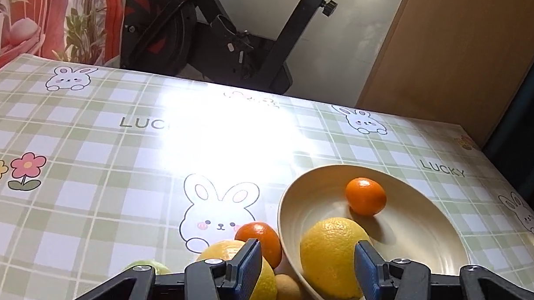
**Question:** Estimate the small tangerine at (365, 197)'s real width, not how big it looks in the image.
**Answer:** ~3.8 cm

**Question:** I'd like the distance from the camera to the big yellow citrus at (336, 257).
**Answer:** ~21.6 cm

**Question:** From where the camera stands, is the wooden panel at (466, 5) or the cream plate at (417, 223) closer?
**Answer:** The cream plate

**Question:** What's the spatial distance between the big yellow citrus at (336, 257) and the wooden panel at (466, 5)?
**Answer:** ~56.6 cm

